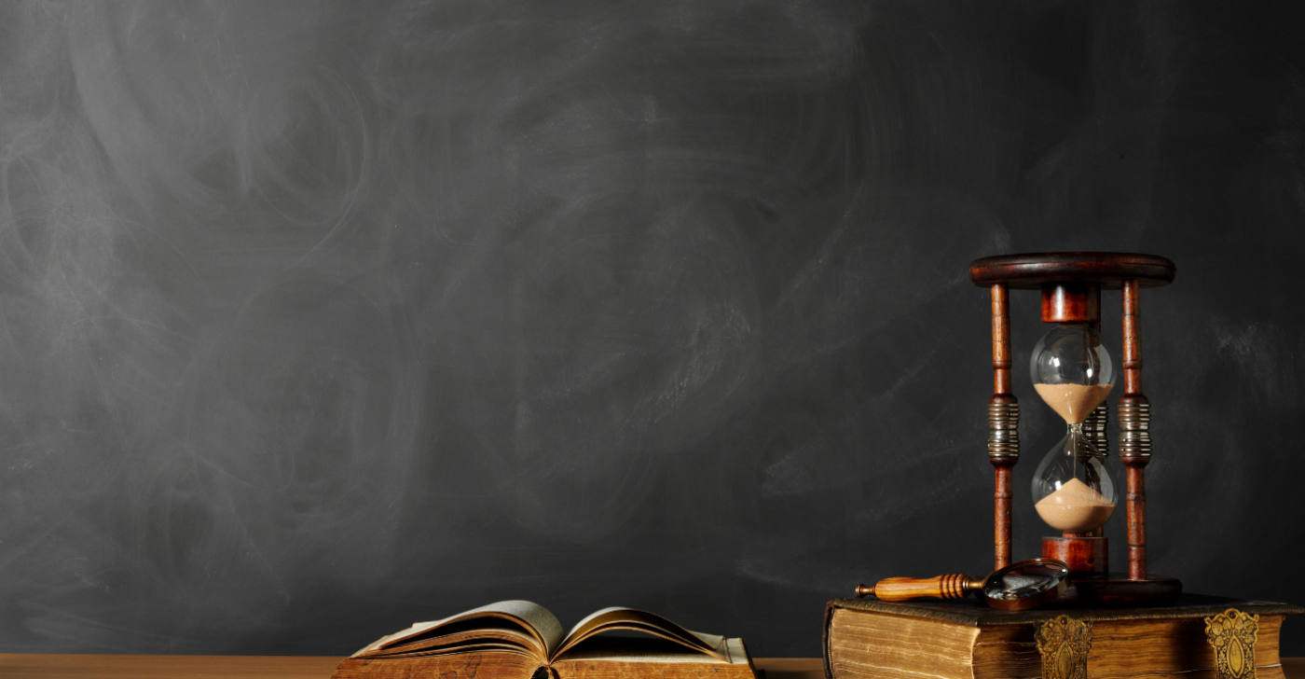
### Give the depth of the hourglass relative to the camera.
96.6 cm

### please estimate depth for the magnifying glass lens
91.5 cm

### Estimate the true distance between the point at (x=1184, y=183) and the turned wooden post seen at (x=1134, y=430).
32.3 cm

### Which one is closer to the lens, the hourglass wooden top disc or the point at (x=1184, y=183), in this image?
the hourglass wooden top disc

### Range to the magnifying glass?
92.2 cm

